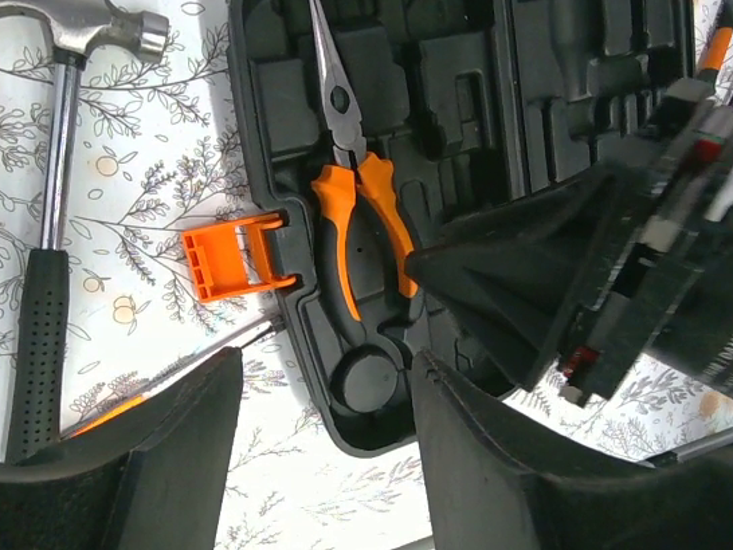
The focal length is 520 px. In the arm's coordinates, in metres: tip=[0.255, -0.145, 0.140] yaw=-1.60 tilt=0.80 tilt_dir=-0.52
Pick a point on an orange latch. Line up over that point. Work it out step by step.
Orange latch: pixel (216, 258)
Going straight down, the gripper lands at: (222, 288)
Gap right in the picture ≈ 0.000 m
Gap up in the picture ≈ 0.015 m
Picture right, in the arm's axes = (cos(yaw), sin(yaw)) = (cos(-1.60), sin(-1.60)) = (-0.029, -1.000)
Picture up, in the arm's axes = (-sin(yaw), cos(yaw)) = (1.000, -0.029)
Move = gap right × picture right + gap up × picture up = 0.000 × (-0.029, -1.000) + 0.015 × (1.000, -0.029) = (0.015, 0.000) m
Goal = tip + move = (0.255, -0.145) + (0.015, 0.000) = (0.270, -0.145) m
Length of the move = √(0.015² + 0.000²) = 0.015 m
Lined up to begin with (within 0.02 m)? 0.015 < 0.02, so yes
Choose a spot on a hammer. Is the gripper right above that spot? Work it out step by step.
Hammer: pixel (82, 22)
Going straight down, the gripper lands at: (222, 288)
Gap right in the picture ≈ -0.053 m
Gap up in the picture ≈ 0.113 m
Picture right, in the arm's axes = (cos(yaw), sin(yaw)) = (cos(-1.60), sin(-1.60)) = (-0.029, -1.000)
Picture up, in the arm's axes = (-sin(yaw), cos(yaw)) = (1.000, -0.029)
Move = gap right × picture right + gap up × picture up = -0.053 × (-0.029, -1.000) + 0.113 × (1.000, -0.029) = (0.115, 0.050) m
Goal = tip + move = (0.255, -0.145) + (0.115, 0.050) = (0.370, -0.095) m
Length of the move = √(0.115² + 0.050²) = 0.125 m
Lined up (within 0.02 m)? 0.125 ≥ 0.02, so no
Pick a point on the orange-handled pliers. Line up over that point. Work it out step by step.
Orange-handled pliers: pixel (359, 171)
Going straight down, the gripper lands at: (222, 288)
Gap right in the picture ≈ 0.061 m
Gap up in the picture ≈ 0.057 m
Picture right, in the arm's axes = (cos(yaw), sin(yaw)) = (cos(-1.60), sin(-1.60)) = (-0.029, -1.000)
Picture up, in the arm's axes = (-sin(yaw), cos(yaw)) = (1.000, -0.029)
Move = gap right × picture right + gap up × picture up = 0.061 × (-0.029, -1.000) + 0.057 × (1.000, -0.029) = (0.055, -0.063) m
Goal = tip + move = (0.255, -0.145) + (0.055, -0.063) = (0.310, -0.208) m
Length of the move = √(0.055² + (-0.063)²) = 0.084 m
Lined up to begin with (within 0.02 m)? 0.084 ≥ 0.02, so no
